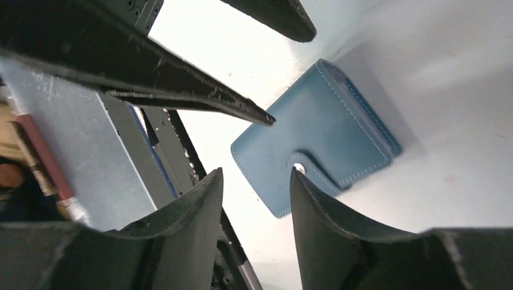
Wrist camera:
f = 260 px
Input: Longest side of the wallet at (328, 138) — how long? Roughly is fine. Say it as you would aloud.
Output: ten centimetres
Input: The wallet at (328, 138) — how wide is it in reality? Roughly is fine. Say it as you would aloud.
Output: seven centimetres
